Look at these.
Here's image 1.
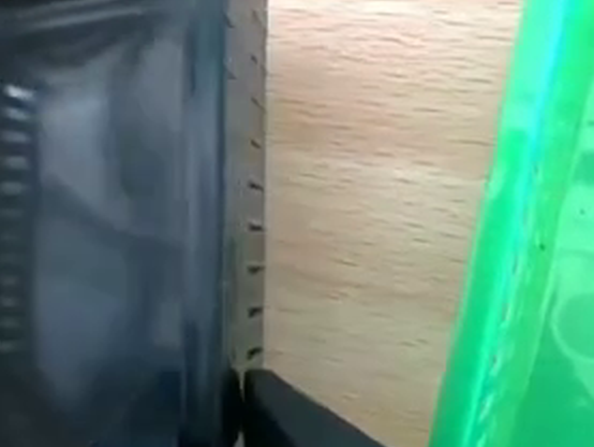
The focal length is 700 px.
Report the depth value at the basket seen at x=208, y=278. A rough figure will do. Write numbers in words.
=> Nine centimetres.
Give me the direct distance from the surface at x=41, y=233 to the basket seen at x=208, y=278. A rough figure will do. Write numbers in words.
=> Nine centimetres.
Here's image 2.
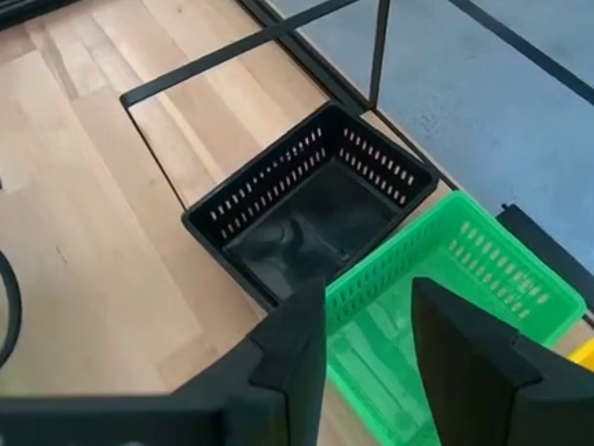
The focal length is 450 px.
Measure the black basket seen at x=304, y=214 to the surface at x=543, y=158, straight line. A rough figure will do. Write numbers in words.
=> One hundred twenty-four centimetres.
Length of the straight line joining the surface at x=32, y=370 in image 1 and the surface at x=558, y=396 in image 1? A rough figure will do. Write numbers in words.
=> Twelve centimetres.
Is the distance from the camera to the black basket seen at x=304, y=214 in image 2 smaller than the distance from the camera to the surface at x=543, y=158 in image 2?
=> Yep.
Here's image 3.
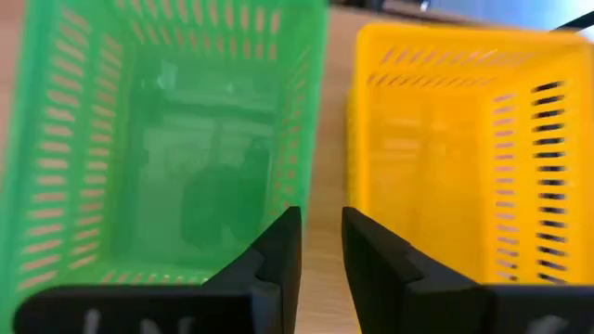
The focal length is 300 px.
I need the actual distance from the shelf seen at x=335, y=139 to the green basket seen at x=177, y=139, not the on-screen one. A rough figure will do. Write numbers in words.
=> Ten centimetres.
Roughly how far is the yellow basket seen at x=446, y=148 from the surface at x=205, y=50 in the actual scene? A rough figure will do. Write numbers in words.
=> Seventeen centimetres.
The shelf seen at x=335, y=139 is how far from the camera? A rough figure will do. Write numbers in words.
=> Nineteen centimetres.
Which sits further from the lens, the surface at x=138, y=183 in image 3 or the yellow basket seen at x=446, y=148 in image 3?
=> The yellow basket seen at x=446, y=148 in image 3.
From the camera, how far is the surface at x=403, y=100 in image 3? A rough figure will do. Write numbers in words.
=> Twenty centimetres.
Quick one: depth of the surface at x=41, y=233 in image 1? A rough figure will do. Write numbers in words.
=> Seventeen centimetres.
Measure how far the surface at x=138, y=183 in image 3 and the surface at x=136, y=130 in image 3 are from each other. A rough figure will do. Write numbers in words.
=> Three centimetres.
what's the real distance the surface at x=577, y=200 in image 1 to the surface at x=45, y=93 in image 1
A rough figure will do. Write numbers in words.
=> Twelve centimetres.
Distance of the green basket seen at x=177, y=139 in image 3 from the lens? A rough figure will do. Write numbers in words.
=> Eighteen centimetres.
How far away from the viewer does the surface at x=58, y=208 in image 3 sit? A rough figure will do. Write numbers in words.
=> Fourteen centimetres.
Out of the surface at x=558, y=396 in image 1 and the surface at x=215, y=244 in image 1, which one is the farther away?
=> The surface at x=558, y=396 in image 1.
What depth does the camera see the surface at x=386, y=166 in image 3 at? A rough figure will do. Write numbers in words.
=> Twenty centimetres.
